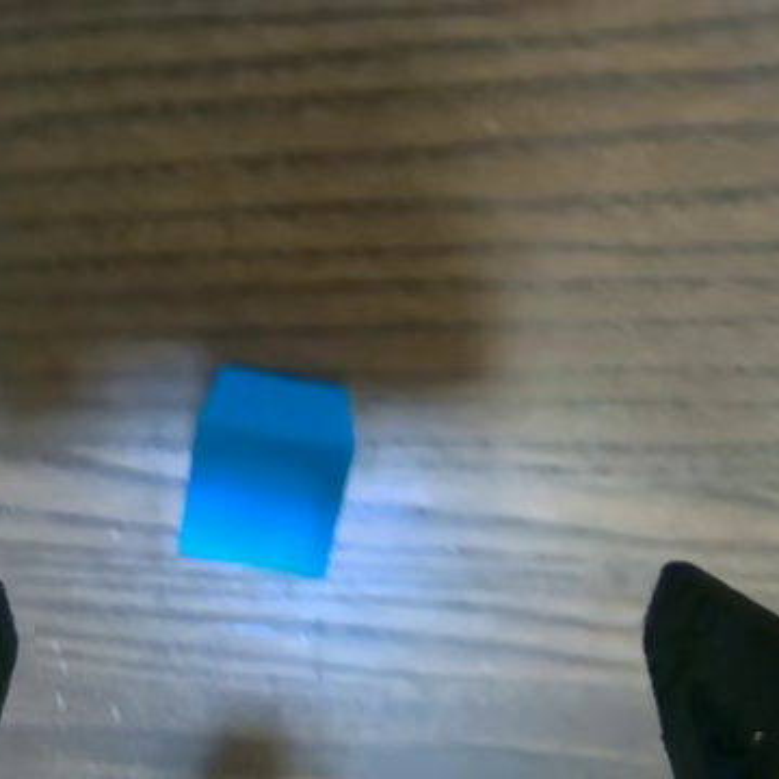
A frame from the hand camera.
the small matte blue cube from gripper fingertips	0.030 m.
